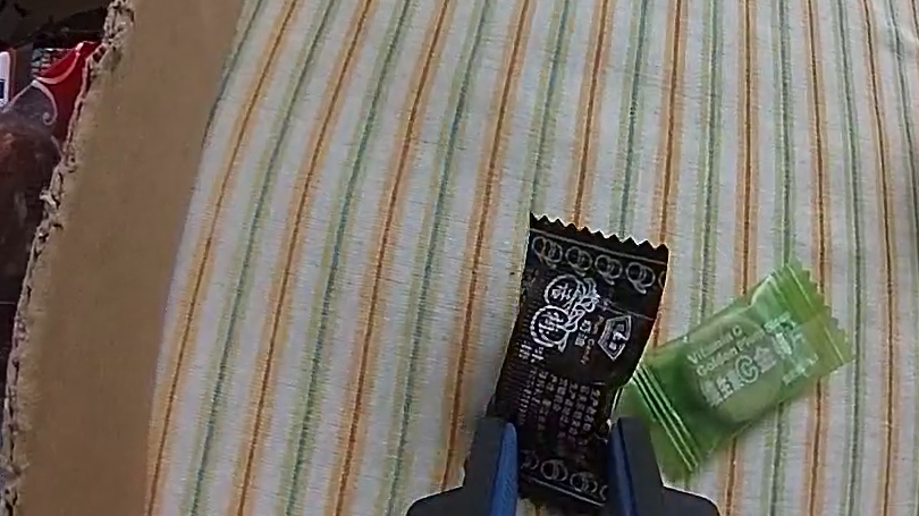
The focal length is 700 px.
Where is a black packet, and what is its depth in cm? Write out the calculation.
Location: (590, 290)
Edge pixels: (542, 499), (601, 233)
Size in pixels = sqrt((601 - 542)^2 + (499 - 233)^2) = 272 px
Physical size ≈ 4.9 cm
Distance = focal length * physical size / size in pixels = 700 * 4.9 / 272 = 12.6 cm
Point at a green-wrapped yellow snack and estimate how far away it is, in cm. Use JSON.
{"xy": [698, 388], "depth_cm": 13.1}
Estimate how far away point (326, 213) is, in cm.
13.6
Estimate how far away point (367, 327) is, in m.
0.129
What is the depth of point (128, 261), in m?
0.093
